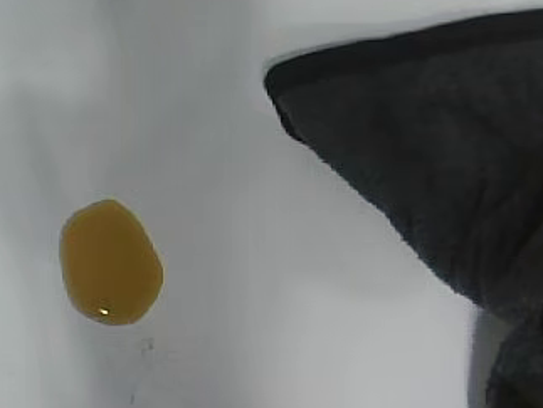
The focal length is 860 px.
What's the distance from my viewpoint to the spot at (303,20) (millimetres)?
268 millimetres
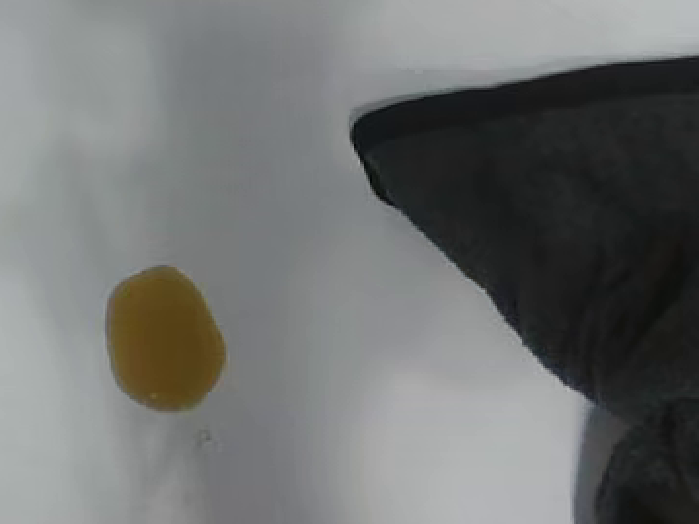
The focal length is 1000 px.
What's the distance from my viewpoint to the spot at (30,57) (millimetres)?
307 millimetres
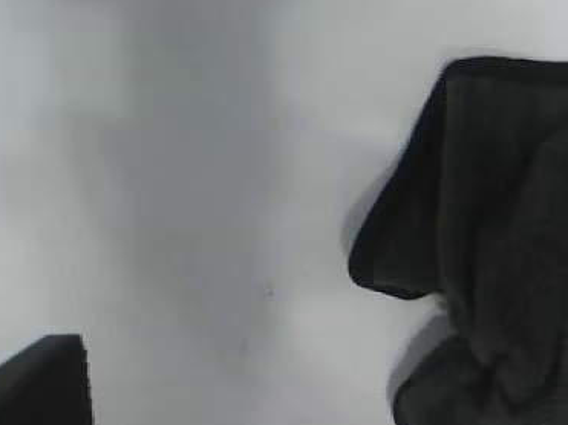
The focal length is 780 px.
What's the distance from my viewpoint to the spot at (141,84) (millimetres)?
297 millimetres
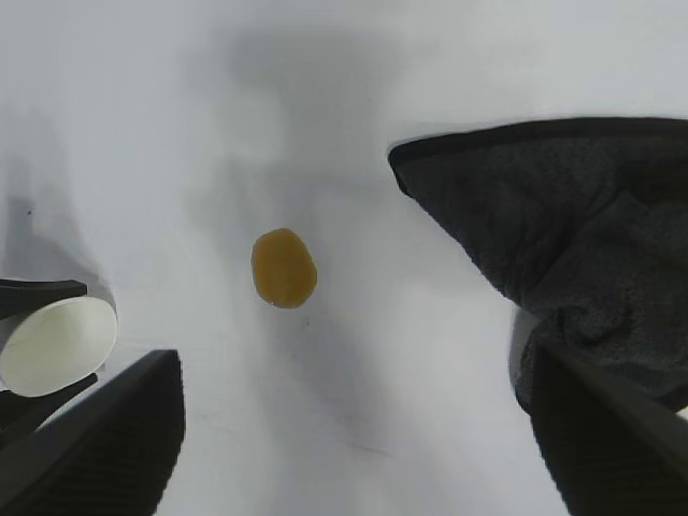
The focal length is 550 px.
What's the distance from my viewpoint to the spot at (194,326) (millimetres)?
321 millimetres
